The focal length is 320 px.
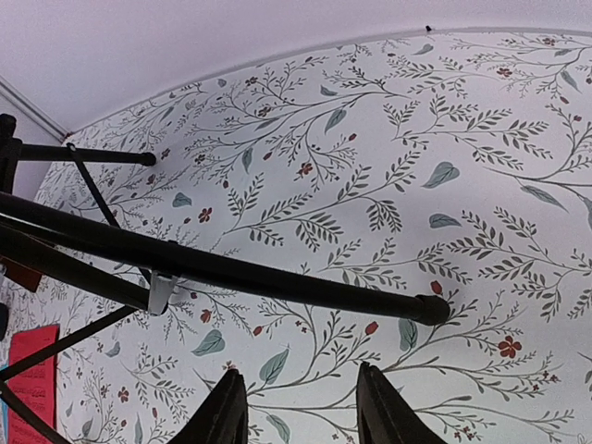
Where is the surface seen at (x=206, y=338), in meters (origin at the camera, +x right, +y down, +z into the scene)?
(-0.074, 0.097, 0.239)

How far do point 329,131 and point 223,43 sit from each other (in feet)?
0.857

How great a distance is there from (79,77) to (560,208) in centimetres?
76.9

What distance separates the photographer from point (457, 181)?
8.47 inches

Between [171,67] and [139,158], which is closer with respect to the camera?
[139,158]

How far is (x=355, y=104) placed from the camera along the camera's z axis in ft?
0.951

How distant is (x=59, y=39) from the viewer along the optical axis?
0.402m

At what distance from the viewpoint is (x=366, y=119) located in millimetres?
276

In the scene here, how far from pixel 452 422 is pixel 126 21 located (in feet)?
2.003

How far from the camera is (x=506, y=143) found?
0.211 meters

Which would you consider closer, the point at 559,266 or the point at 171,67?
the point at 559,266

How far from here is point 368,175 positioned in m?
0.249

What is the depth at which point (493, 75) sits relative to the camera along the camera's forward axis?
242mm

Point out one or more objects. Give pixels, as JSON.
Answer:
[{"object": "red sheet", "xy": [32, 370]}]

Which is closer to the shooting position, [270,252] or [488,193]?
[488,193]

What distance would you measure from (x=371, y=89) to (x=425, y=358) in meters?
0.248

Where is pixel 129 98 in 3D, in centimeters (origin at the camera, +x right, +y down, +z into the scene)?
(-33.8, -24.4, 54.1)

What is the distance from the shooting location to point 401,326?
18.8 cm
